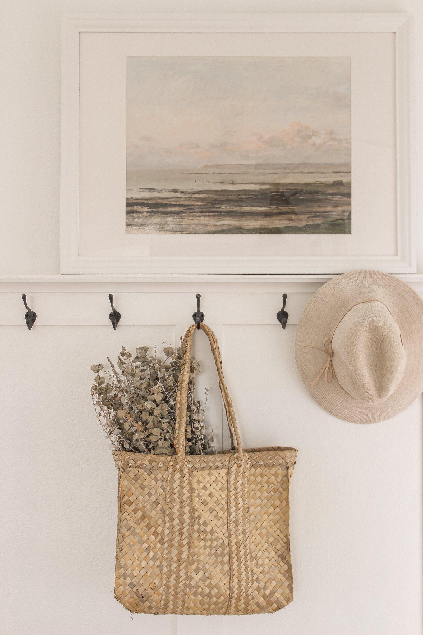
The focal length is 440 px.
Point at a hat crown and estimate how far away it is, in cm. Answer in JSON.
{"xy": [368, 352], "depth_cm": 93.7}
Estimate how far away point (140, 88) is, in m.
1.092
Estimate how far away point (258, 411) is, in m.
1.117
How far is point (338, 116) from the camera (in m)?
1.098
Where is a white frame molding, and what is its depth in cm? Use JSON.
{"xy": [235, 26], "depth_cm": 108.0}
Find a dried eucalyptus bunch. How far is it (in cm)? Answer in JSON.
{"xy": [148, 403], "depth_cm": 96.7}
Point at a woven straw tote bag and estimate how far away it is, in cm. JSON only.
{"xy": [204, 522], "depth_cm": 97.4}
